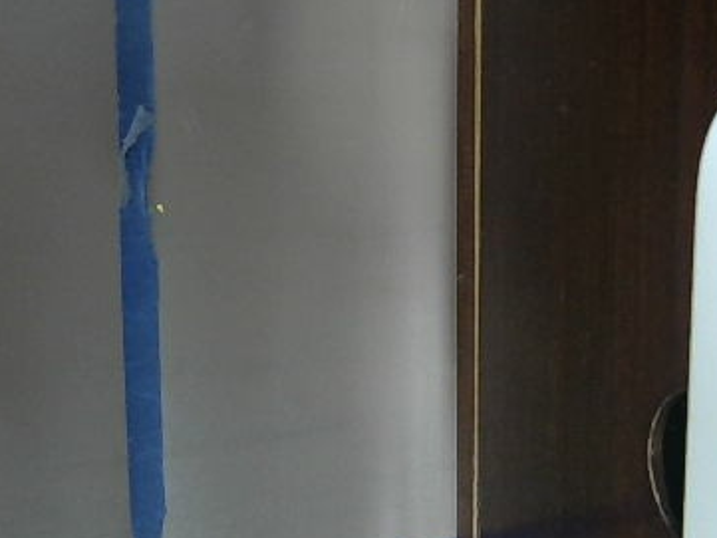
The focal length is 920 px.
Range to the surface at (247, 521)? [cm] 28.1 cm
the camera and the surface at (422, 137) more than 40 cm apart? no
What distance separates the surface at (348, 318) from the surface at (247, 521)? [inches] 2.7 in
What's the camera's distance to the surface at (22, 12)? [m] 0.240 m
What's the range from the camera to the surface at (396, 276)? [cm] 29.1 cm
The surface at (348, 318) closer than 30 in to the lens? yes
